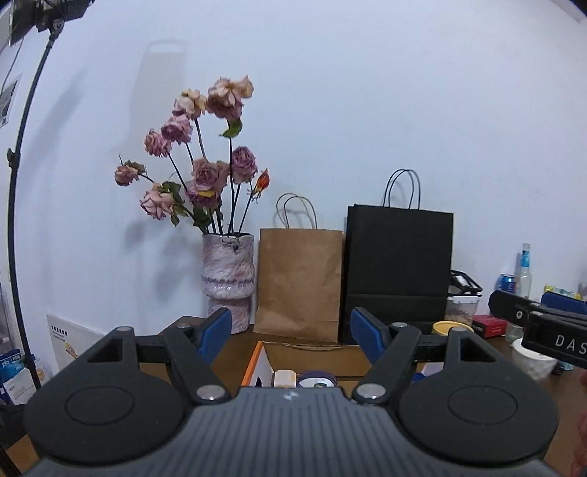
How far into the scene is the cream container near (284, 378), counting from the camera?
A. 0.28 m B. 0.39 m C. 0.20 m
B
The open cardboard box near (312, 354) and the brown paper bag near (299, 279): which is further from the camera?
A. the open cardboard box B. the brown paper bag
B
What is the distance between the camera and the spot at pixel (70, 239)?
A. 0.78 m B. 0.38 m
A
